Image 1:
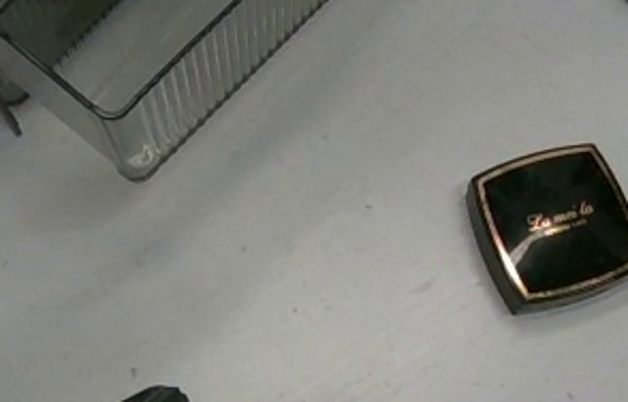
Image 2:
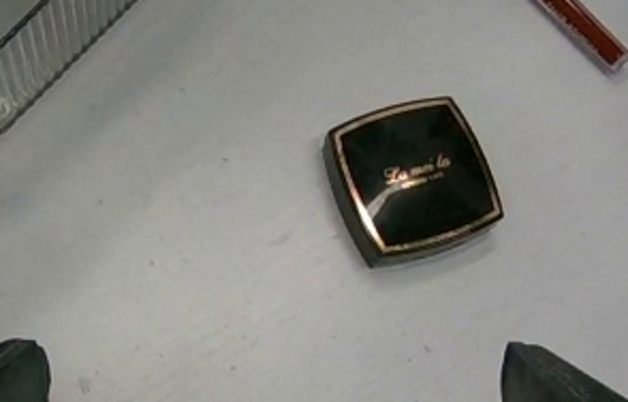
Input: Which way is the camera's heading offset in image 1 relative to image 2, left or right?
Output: Left.
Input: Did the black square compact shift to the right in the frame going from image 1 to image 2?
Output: No.
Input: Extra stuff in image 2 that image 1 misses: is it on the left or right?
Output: Right.
